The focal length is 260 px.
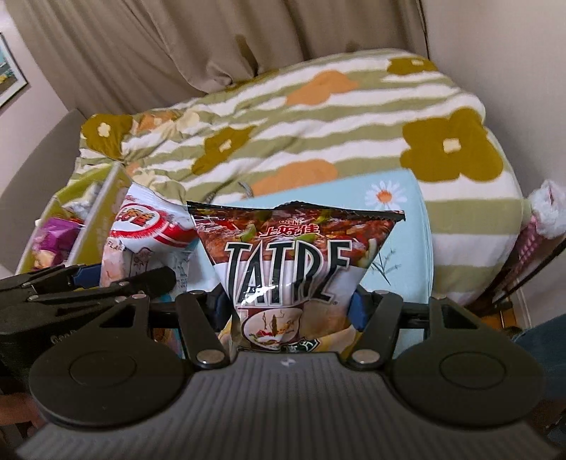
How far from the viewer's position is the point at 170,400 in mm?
40

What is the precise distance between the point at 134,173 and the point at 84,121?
2.989ft

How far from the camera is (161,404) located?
0.04 m

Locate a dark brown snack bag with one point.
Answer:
(288,269)

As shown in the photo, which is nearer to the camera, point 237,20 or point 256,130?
point 256,130

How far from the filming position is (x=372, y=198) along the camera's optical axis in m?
0.31

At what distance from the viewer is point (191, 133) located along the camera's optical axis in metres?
1.00

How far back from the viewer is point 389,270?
0.25 metres

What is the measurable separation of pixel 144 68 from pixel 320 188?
1432 mm

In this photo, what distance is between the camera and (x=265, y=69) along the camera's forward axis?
1187 mm

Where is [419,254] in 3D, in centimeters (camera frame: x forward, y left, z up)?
(24.1, -13.3, -3.6)

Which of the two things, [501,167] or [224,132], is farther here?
[224,132]

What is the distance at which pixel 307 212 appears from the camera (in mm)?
118

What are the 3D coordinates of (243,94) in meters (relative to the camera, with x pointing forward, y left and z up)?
(1.030, 0.184, 0.535)

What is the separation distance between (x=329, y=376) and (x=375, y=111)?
0.79 metres

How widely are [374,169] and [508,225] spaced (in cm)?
34.1

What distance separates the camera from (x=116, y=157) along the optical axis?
1.08 m

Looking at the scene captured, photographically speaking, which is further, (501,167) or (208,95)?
(208,95)
